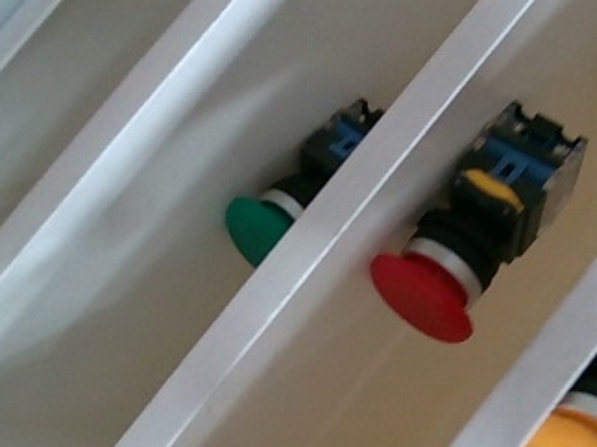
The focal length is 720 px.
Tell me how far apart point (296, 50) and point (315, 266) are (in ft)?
0.31

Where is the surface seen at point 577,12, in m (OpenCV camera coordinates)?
(0.083, -0.063, 0.209)

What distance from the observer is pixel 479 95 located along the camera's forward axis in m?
0.19

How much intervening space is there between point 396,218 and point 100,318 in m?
0.11

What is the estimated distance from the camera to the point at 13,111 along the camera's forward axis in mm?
256

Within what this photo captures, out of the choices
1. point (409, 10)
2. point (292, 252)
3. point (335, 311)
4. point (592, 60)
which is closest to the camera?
point (292, 252)

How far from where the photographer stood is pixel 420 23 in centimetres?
28.1

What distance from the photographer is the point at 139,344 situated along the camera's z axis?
0.27 metres

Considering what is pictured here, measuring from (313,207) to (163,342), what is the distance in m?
0.13

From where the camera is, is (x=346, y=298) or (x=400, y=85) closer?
(x=346, y=298)

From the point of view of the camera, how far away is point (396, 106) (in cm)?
18.5

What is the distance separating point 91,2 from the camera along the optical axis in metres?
0.26

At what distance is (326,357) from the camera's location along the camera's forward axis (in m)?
0.22

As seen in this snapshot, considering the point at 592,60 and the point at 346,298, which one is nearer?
the point at 346,298

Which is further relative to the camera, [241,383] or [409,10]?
[409,10]

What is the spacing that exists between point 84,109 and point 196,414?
13.3cm

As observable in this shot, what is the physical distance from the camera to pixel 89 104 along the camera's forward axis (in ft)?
0.86

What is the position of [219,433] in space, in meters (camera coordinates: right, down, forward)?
(-0.021, 0.057, 0.194)

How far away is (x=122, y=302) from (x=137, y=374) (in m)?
0.04

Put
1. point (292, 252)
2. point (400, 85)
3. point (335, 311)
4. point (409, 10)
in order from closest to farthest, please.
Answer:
point (292, 252) → point (335, 311) → point (409, 10) → point (400, 85)

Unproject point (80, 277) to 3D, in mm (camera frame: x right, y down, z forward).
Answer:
(-68, 17, 230)

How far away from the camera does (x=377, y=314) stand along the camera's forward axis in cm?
23.2

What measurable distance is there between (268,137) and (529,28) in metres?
0.10
